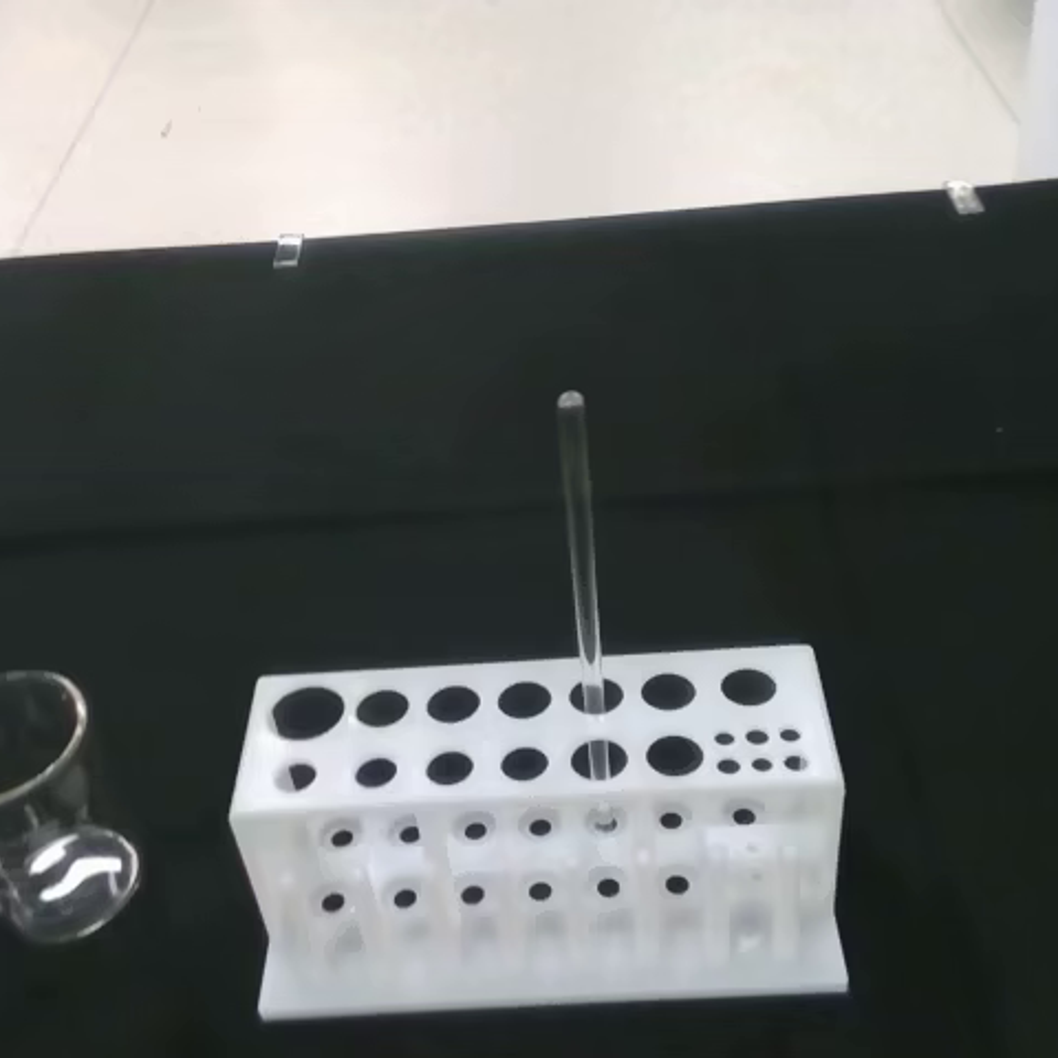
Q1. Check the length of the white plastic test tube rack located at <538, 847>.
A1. I make the white plastic test tube rack located at <538, 847> about 0.228 m.

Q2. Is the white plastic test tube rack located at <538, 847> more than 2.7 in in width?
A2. Yes.

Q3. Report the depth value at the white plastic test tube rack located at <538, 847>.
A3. Looks like 0.524 m.

